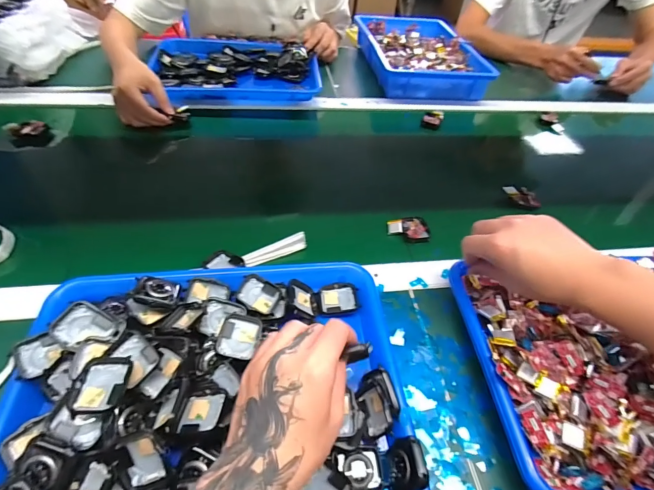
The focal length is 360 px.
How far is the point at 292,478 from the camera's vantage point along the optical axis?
0.23 metres

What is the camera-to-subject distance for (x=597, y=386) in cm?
32.2

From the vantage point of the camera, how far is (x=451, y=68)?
77.0 cm

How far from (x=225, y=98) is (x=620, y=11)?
44.82 inches

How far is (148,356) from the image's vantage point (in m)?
0.31

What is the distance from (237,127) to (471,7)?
0.73m

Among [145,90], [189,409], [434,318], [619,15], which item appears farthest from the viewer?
[619,15]

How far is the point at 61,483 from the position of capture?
25.4 centimetres

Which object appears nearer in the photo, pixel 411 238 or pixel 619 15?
pixel 411 238

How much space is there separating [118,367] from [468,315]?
33.5 centimetres

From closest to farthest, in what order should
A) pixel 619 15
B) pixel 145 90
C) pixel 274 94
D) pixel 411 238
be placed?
pixel 411 238 → pixel 145 90 → pixel 274 94 → pixel 619 15

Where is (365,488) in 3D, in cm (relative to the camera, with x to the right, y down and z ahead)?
(3.1, 19.7, 29.1)

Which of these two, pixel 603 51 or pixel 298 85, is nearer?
pixel 298 85

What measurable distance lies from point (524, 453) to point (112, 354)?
0.35m

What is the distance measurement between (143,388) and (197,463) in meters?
0.07

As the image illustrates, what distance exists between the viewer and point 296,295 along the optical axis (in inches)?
15.60

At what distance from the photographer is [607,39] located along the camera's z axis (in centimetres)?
105.6

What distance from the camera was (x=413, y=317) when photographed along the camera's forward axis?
410 millimetres

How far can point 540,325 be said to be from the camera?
0.37 meters

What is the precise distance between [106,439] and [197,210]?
2.956ft

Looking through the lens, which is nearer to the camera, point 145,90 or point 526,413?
point 526,413

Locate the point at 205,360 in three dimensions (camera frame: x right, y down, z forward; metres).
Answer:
(-0.111, 0.105, 0.330)

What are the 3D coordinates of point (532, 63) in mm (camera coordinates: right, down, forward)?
(521, -462, 909)
